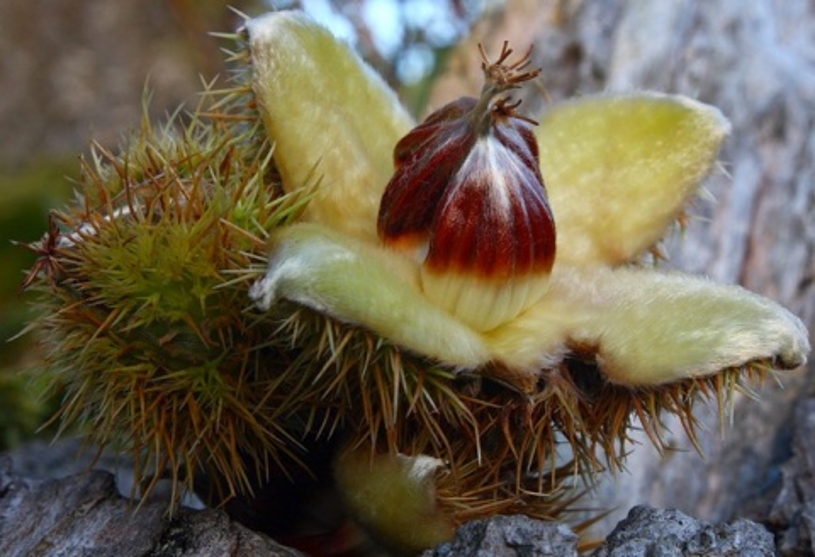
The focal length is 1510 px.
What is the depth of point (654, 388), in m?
0.160
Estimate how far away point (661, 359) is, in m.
0.161
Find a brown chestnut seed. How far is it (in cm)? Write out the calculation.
Position in the image: (474, 202)
Endpoints: (477, 328), (481, 50)
Size in the image = √((481 - 477)² + (328 - 50)²) = 278 px
Real size ≈ 3.1 cm
Distance = focal length · real size / size in the image = 1510 · 3.1 / 278 = 16.8 cm
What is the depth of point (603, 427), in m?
0.167
